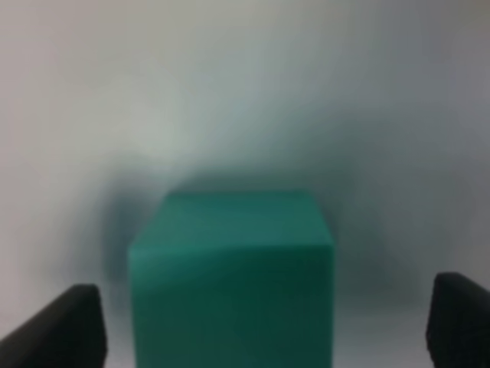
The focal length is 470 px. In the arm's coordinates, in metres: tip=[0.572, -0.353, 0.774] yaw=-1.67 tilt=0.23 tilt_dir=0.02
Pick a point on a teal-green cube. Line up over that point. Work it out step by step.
Teal-green cube: pixel (233, 277)
Spot straight below the gripper: (256, 300)
Error right in the image ~ -0.006 m
Error up in the image ~ 0.012 m
Image right, in the arm's axes = (cos(yaw), sin(yaw)) = (cos(-1.67), sin(-1.67)) = (-0.099, -0.995)
Image up, in the arm's axes = (-sin(yaw), cos(yaw)) = (0.995, -0.099)
Move = error right * image right + error up * image up = -0.006 * (-0.099, -0.995) + 0.012 * (0.995, -0.099) = (0.013, 0.005) m
Target = tip + move = (0.572, -0.353) + (0.013, 0.005) = (0.585, -0.348) m
Distance to move = sqrt(0.013**2 + 0.005**2) = 0.014 m
Lined up already (within 0.02 m)? 0.014 < 0.02, so yes
